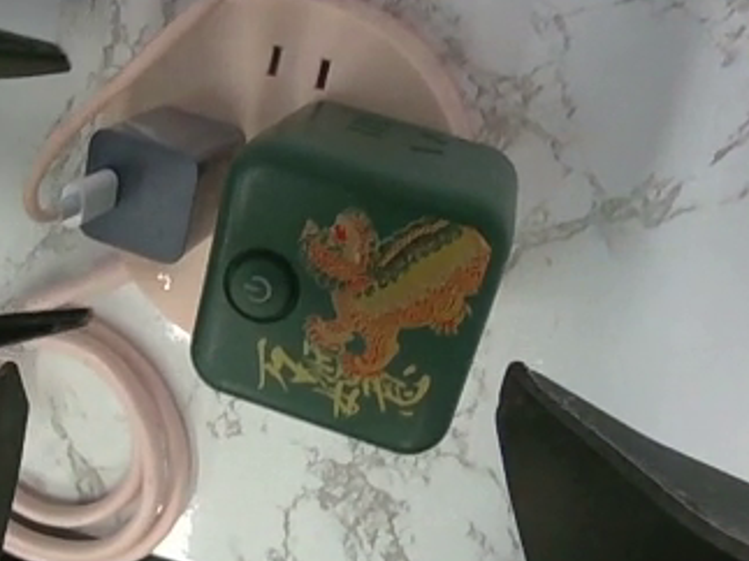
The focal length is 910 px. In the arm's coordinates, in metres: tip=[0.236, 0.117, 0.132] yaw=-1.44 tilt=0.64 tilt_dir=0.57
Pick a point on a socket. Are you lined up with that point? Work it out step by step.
Socket: pixel (291, 47)
Going straight down, the gripper lands at: (311, 320)
Error right in the image ≈ -0.020 m
Error up in the image ≈ 0.049 m
Image right, in the arm's axes = (cos(yaw), sin(yaw)) = (cos(-1.44), sin(-1.44)) = (0.130, -0.991)
Image up, in the arm's axes = (-sin(yaw), cos(yaw)) = (0.991, 0.130)
Move = error right × image right + error up × image up = -0.020 × (0.130, -0.991) + 0.049 × (0.991, 0.130) = (0.046, 0.026) m
Target = tip + move = (0.236, 0.117) + (0.046, 0.026) = (0.282, 0.143) m
Distance to move = √(0.046² + 0.026²) = 0.053 m
Lined up (within 0.02 m)? 0.053 ≥ 0.02, so no
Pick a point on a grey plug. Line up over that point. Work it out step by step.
Grey plug: pixel (168, 156)
Going straight down, the gripper lands at: (311, 320)
Error right in the image ≈ -0.039 m
Error up in the image ≈ 0.027 m
Image right, in the arm's axes = (cos(yaw), sin(yaw)) = (cos(-1.44), sin(-1.44)) = (0.130, -0.991)
Image up, in the arm's axes = (-sin(yaw), cos(yaw)) = (0.991, 0.130)
Move = error right × image right + error up × image up = -0.039 × (0.130, -0.991) + 0.027 × (0.991, 0.130) = (0.022, 0.042) m
Target = tip + move = (0.236, 0.117) + (0.022, 0.042) = (0.258, 0.159) m
Distance to move = √(0.022² + 0.042²) = 0.047 m
Lined up before moving (within 0.02 m)? 0.047 ≥ 0.02, so no
